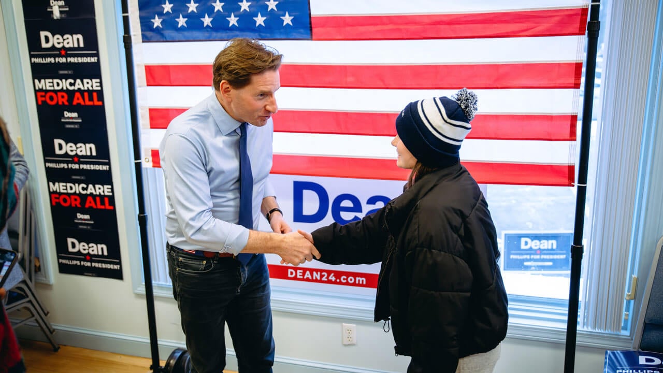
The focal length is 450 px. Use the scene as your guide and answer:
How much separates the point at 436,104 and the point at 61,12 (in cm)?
214

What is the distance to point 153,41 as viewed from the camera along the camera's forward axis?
89.4 inches

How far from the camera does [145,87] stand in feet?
7.63

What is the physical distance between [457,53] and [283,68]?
803 mm

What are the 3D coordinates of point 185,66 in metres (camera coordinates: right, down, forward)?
(-0.72, -0.59, 2.25)

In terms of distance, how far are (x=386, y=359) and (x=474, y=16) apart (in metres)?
1.73

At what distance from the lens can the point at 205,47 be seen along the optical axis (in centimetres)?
222

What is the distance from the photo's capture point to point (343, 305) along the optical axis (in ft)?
7.77

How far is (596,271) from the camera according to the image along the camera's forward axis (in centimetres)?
207

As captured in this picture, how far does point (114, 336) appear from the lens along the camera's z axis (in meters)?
2.76

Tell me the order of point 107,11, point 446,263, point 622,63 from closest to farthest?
point 446,263, point 622,63, point 107,11

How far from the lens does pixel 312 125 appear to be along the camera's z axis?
7.18ft

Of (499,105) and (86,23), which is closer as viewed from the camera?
(499,105)

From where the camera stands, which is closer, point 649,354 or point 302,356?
point 649,354

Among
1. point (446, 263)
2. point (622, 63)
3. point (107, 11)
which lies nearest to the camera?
point (446, 263)

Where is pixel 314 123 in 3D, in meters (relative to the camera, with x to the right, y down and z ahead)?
(-0.08, -0.30, 2.18)

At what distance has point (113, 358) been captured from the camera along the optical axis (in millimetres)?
2734

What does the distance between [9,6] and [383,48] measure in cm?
204

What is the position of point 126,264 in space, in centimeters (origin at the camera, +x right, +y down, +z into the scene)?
(-120, 46, 266)

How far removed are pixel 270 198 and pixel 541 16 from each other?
4.50ft

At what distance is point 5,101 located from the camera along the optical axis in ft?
8.59

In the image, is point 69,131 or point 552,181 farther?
point 69,131

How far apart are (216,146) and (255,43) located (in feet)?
1.25
